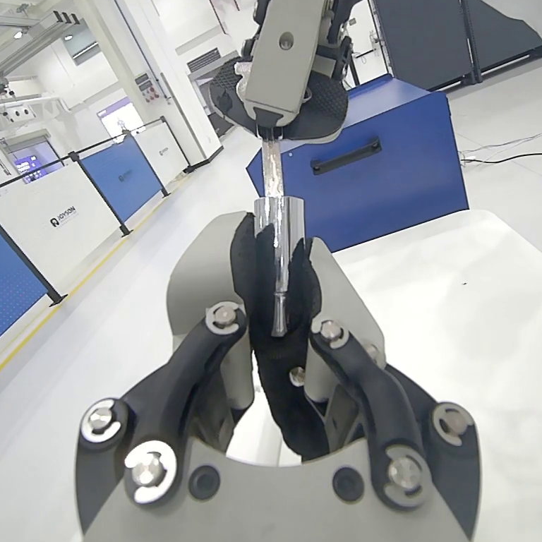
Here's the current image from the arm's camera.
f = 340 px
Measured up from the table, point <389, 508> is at 10.8 inches.
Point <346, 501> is 10.9 inches above the table.
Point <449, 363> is 0.0 inches above the table.
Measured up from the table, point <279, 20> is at 14.2 inches.
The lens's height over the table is 13.5 inches.
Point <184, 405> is 11.5 inches above the table.
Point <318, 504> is 11.0 inches above the table.
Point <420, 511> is 10.7 inches above the table.
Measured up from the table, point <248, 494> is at 11.2 inches.
